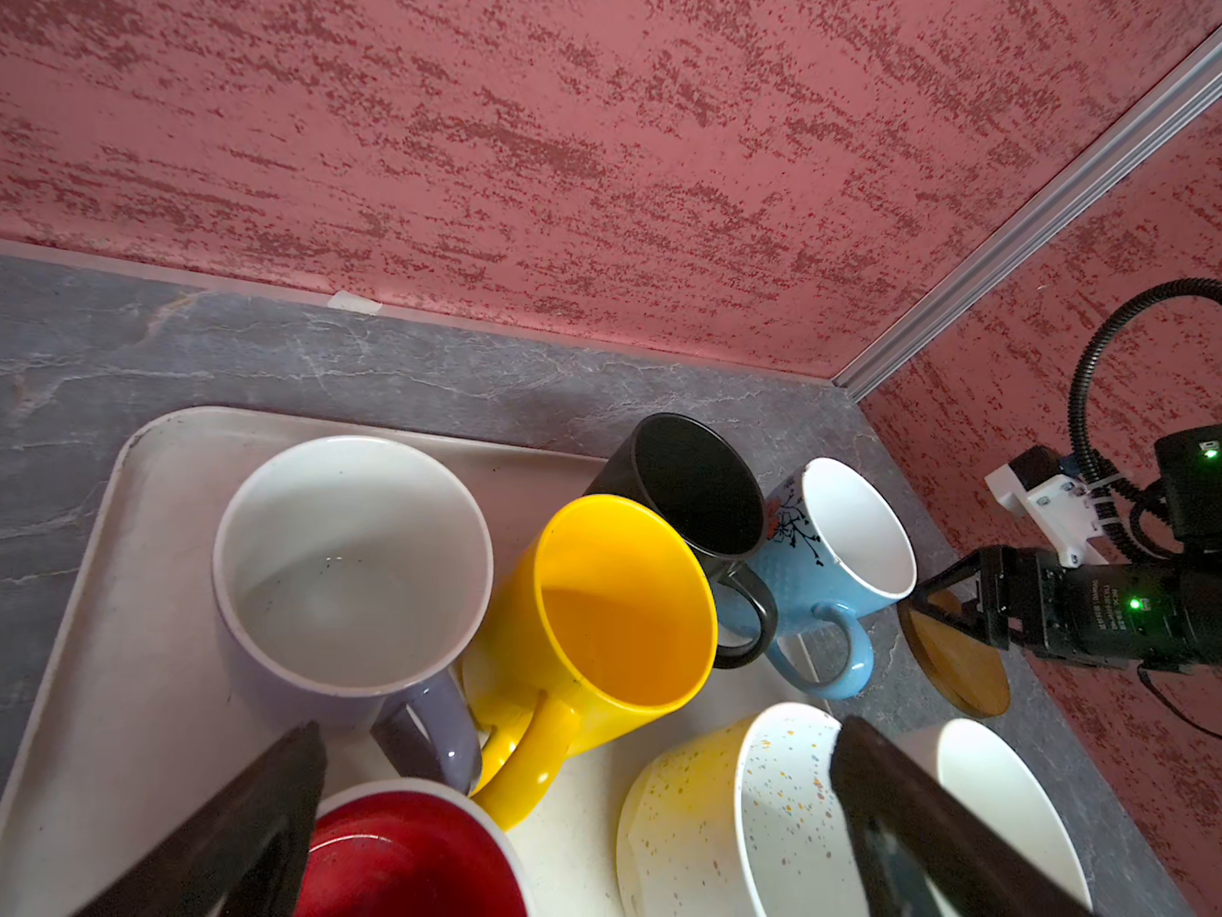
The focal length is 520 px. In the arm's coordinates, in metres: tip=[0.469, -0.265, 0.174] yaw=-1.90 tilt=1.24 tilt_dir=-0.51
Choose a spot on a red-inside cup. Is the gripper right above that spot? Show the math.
Red-inside cup: pixel (408, 851)
Going straight down, the gripper lands at: (440, 830)
Gap right in the image ≈ 0.003 m
Gap up in the image ≈ 0.001 m
Image right, in the arm's axes = (cos(yaw), sin(yaw)) = (cos(-1.90), sin(-1.90)) = (-0.323, -0.946)
Image up, in the arm's axes = (-sin(yaw), cos(yaw)) = (0.946, -0.323)
Move = gap right × image right + gap up × image up = 0.003 × (-0.323, -0.946) + 0.001 × (0.946, -0.323) = (0.000, -0.003) m
New position = tip + move = (0.469, -0.265) + (0.000, -0.003) = (0.469, -0.268) m
Distance to move = √(0.000² + (-0.003)²) = 0.003 m
Lined up (within 0.02 m)? 0.003 < 0.02, so yes
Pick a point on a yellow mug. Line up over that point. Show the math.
Yellow mug: pixel (545, 670)
Going straight down, the gripper lands at: (440, 830)
Gap right in the image ≈ 0.023 m
Gap up in the image ≈ 0.041 m
Image right, in the arm's axes = (cos(yaw), sin(yaw)) = (cos(-1.90), sin(-1.90)) = (-0.323, -0.946)
Image up, in the arm's axes = (-sin(yaw), cos(yaw)) = (0.946, -0.323)
Move = gap right × image right + gap up × image up = 0.023 × (-0.323, -0.946) + 0.041 × (0.946, -0.323) = (0.031, -0.035) m
New position = tip + move = (0.469, -0.265) + (0.031, -0.035) = (0.500, -0.300) m
Distance to move = √(0.031² + (-0.035)²) = 0.047 m
Lined up before moving (within 0.02 m)? 0.047 ≥ 0.02, so no
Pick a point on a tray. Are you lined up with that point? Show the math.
Tray: pixel (148, 724)
Going straight down, the gripper lands at: (440, 830)
Gap right in the image ≈ -0.094 m
Gap up in the image ≈ 0.034 m
Image right, in the arm's axes = (cos(yaw), sin(yaw)) = (cos(-1.90), sin(-1.90)) = (-0.323, -0.946)
Image up, in the arm's axes = (-sin(yaw), cos(yaw)) = (0.946, -0.323)
Move = gap right × image right + gap up × image up = -0.094 × (-0.323, -0.946) + 0.034 × (0.946, -0.323) = (0.063, 0.078) m
New position = tip + move = (0.469, -0.265) + (0.063, 0.078) = (0.532, -0.187) m
Distance to move = √(0.063² + 0.078²) = 0.100 m
Lined up (within 0.02 m)? 0.100 ≥ 0.02, so no
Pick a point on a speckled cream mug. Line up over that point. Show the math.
Speckled cream mug: pixel (733, 829)
Going straight down, the gripper lands at: (440, 830)
Gap right in the image ≈ 0.088 m
Gap up in the image ≈ 0.002 m
Image right, in the arm's axes = (cos(yaw), sin(yaw)) = (cos(-1.90), sin(-1.90)) = (-0.323, -0.946)
Image up, in the arm's axes = (-sin(yaw), cos(yaw)) = (0.946, -0.323)
Move = gap right × image right + gap up × image up = 0.088 × (-0.323, -0.946) + 0.002 × (0.946, -0.323) = (-0.027, -0.084) m
New position = tip + move = (0.469, -0.265) + (-0.027, -0.084) = (0.442, -0.349) m
Distance to move = √((-0.027)² + (-0.084)²) = 0.088 m
Lined up before moving (within 0.02 m)? 0.088 ≥ 0.02, so no
